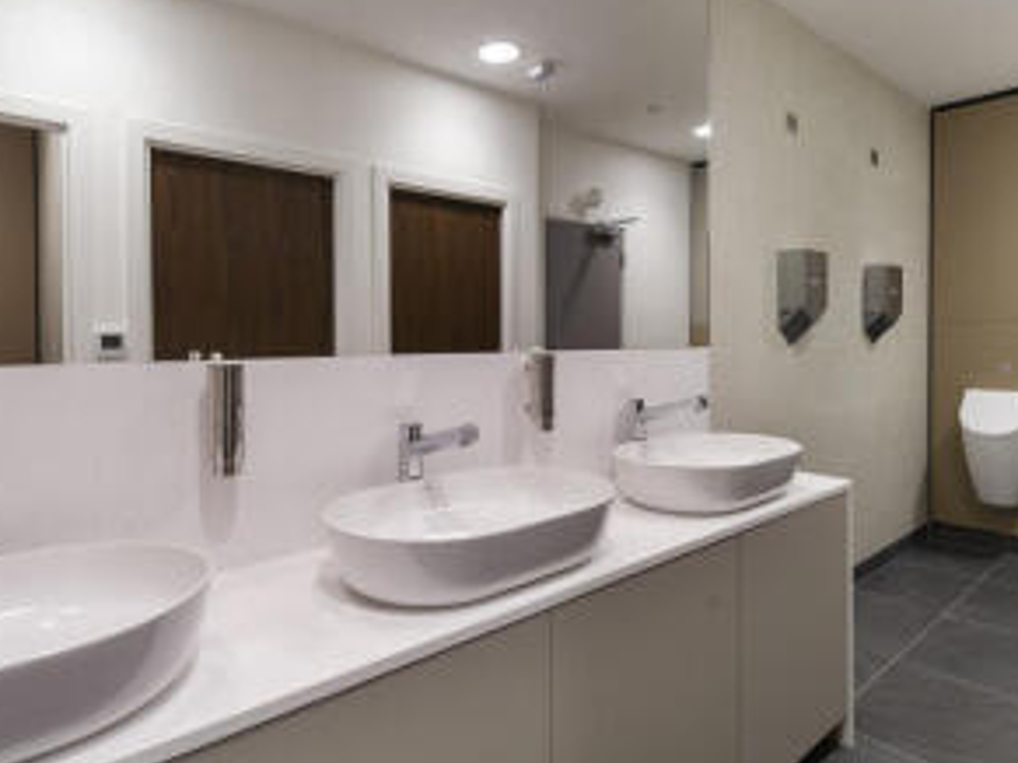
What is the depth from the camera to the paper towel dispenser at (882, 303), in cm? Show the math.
Edge pixels: (874, 263), (874, 344)
True size parallel to the image plane ≈ 40.7 cm
Size in pixels = 344 − 263 = 81 px
Focal length ≈ 650 px
Depth = focal length × true size ÷ size in pixels = 650 × 40.7 ÷ 81 = 326.6 cm
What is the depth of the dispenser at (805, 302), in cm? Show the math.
Edge pixels: (796, 248), (796, 344)
True size parallel to the image plane ≈ 39.1 cm
Size in pixels = 344 − 248 = 96 px
Depth = focal length × true size ÷ size in pixels = 650 × 39.1 ÷ 96 = 264.7 cm
